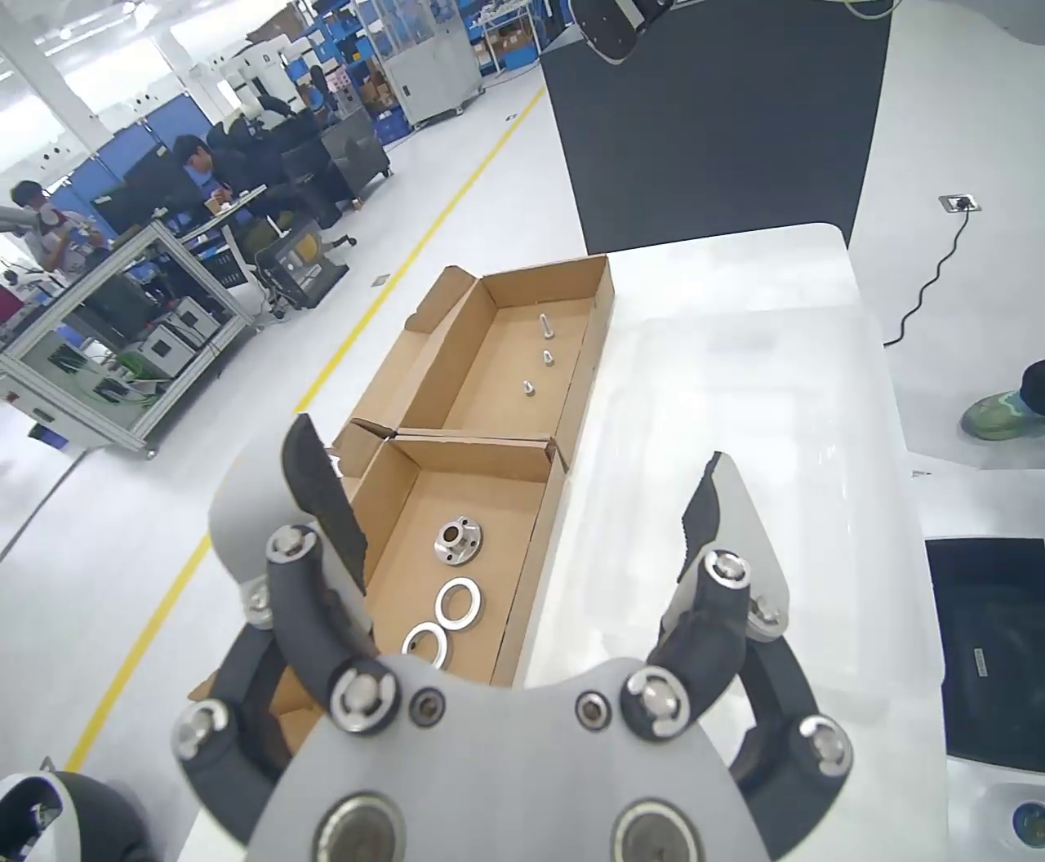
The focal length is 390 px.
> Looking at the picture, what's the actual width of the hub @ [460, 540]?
Roughly 4.9 centimetres.
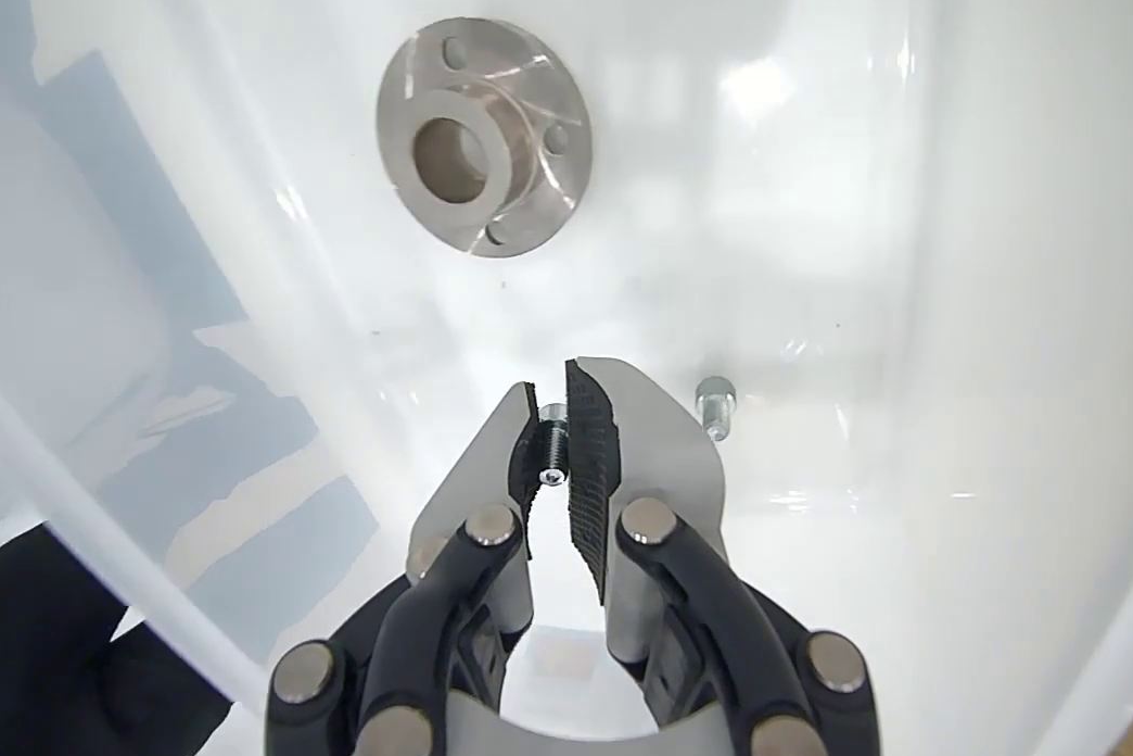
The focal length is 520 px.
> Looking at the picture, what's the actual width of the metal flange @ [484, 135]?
Roughly 4.9 centimetres.
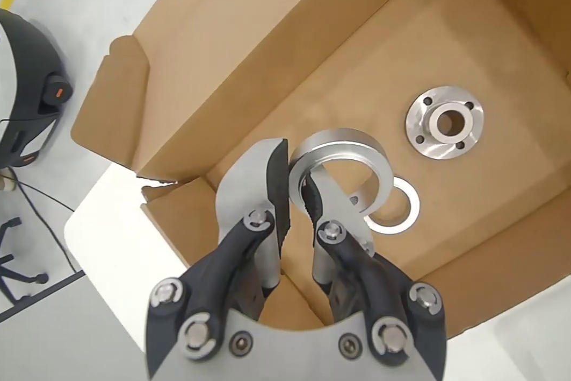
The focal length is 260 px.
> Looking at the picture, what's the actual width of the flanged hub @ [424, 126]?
Roughly 5.7 centimetres.
